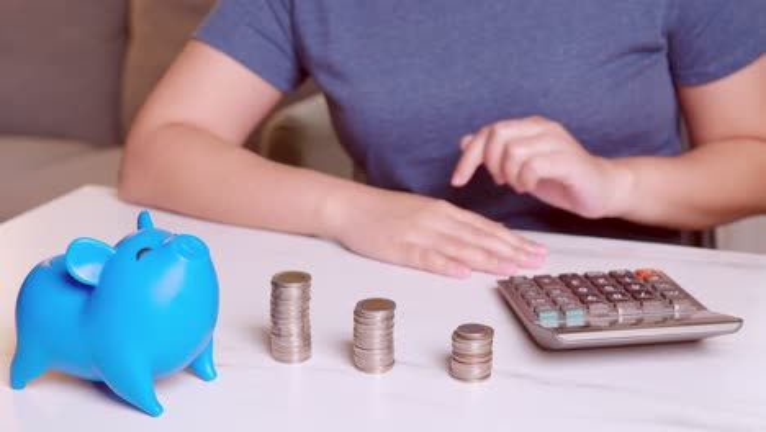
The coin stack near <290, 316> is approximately 0.8 in in width.
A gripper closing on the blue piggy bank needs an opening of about 4.3 in.
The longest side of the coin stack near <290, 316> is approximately 2.0 in.
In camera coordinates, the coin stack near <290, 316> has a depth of 35.7 in.
